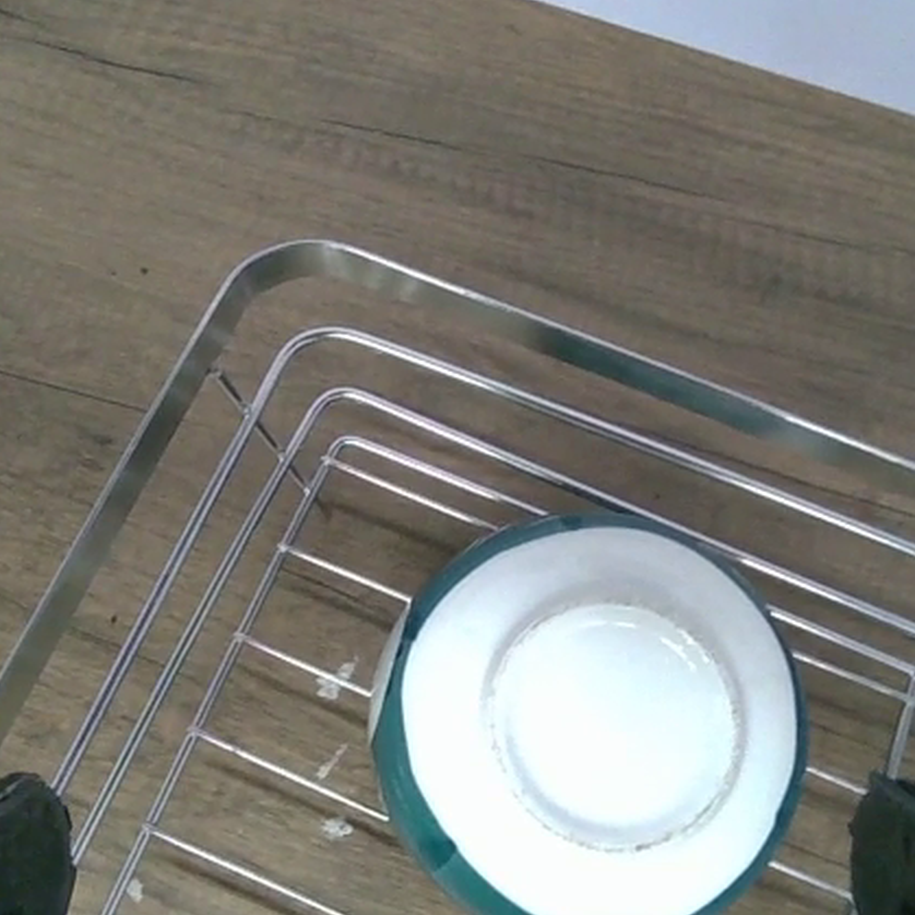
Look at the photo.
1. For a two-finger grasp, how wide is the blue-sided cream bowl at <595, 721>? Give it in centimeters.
around 10.0 cm
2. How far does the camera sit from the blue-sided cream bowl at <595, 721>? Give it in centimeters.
around 18.7 cm
